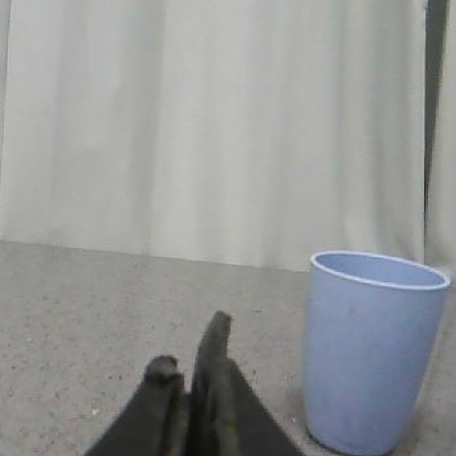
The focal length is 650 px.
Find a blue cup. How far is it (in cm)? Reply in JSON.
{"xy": [374, 304], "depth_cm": 34.2}
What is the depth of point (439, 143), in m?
0.775
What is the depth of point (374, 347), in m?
0.348
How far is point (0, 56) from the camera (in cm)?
73.8
